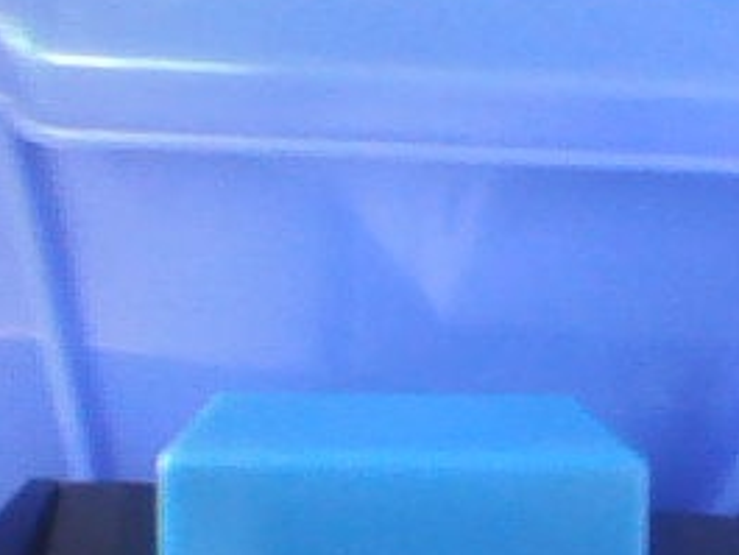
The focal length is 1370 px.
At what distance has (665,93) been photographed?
7.21 inches

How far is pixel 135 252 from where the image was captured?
232 millimetres

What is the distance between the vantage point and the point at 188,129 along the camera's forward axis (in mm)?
186

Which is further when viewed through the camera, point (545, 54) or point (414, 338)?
point (414, 338)

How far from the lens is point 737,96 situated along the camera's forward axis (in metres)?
0.184

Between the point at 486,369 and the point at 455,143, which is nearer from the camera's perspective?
the point at 455,143

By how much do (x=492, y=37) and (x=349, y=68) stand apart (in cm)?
2.0

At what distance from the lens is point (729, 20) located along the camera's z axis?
19.0 centimetres

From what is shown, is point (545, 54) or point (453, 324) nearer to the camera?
point (545, 54)

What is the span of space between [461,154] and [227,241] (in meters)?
0.056

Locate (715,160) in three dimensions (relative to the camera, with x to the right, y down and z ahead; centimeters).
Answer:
(4.7, -1.6, 19.0)

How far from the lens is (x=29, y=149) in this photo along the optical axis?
0.206m

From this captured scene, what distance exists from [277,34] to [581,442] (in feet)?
0.321

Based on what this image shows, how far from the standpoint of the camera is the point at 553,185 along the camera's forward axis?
21.8cm

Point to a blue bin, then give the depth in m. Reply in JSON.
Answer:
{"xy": [422, 230], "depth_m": 0.227}

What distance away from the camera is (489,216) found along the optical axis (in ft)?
0.736

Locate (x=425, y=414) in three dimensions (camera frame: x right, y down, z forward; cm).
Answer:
(0.4, 1.1, 10.8)
